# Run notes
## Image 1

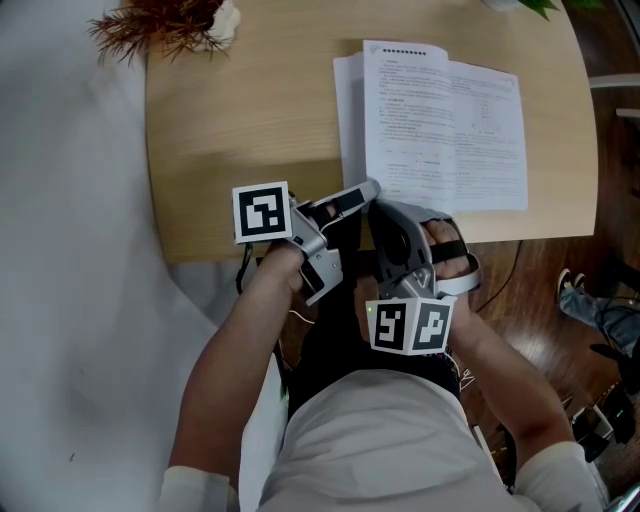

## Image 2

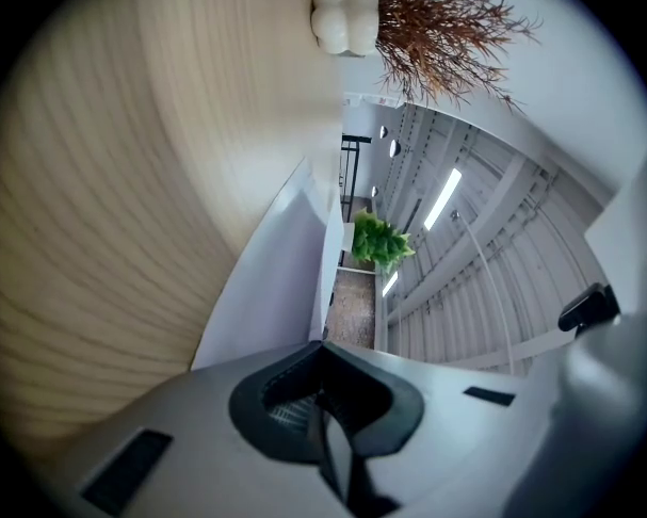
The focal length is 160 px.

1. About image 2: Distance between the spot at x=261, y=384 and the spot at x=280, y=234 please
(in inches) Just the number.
4.7
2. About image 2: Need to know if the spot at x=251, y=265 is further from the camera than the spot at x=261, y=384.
yes
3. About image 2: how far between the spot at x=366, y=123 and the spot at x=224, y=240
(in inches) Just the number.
243.8
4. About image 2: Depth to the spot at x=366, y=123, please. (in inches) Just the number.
166.2
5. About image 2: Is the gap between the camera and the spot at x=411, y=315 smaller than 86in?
no
